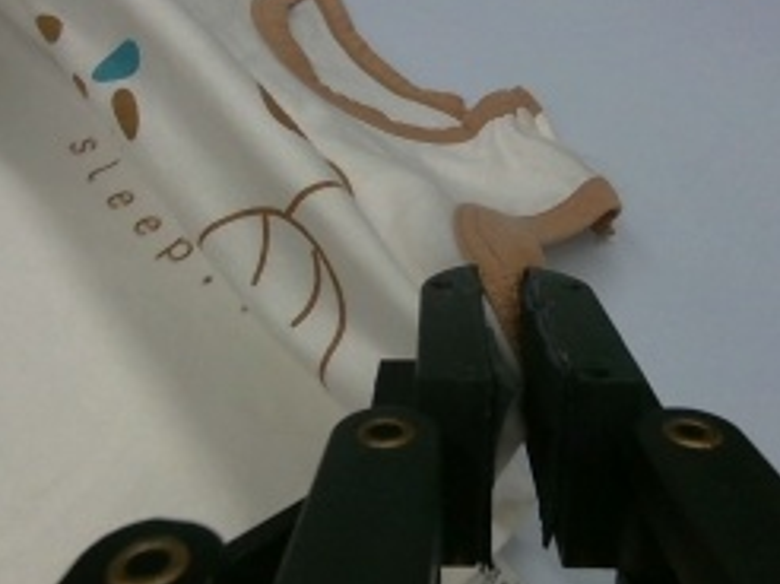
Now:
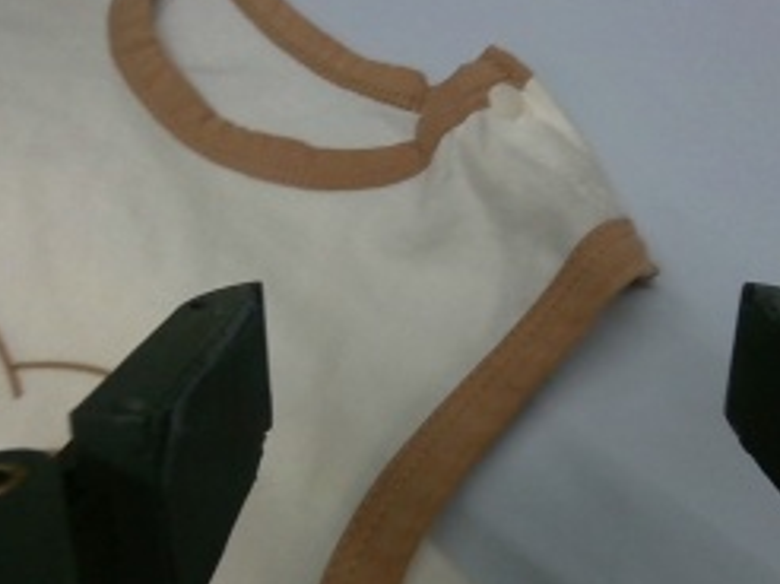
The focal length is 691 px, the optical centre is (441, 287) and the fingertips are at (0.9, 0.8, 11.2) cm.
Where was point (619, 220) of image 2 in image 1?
[598, 178]
